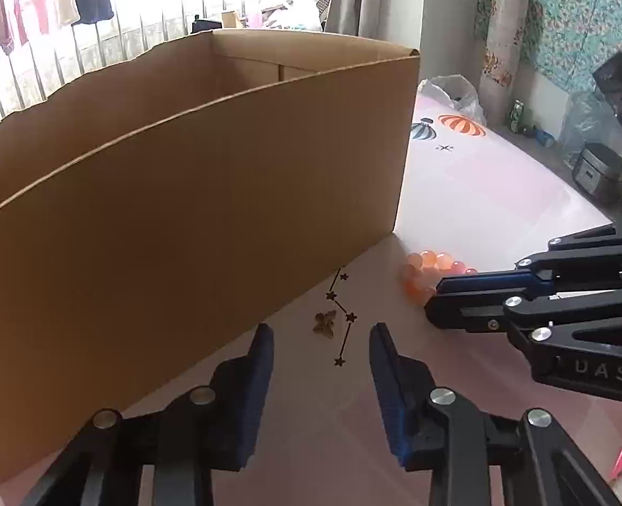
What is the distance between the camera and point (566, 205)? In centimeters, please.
It's roughly 22.3 centimeters from the lens.
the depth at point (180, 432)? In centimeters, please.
It's 6.8 centimeters away.
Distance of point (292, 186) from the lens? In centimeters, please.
Roughly 12.2 centimeters from the viewpoint.
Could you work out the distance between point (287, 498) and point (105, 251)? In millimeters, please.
Roughly 107 millimeters.
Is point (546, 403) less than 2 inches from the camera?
no
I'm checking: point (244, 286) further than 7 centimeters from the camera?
yes
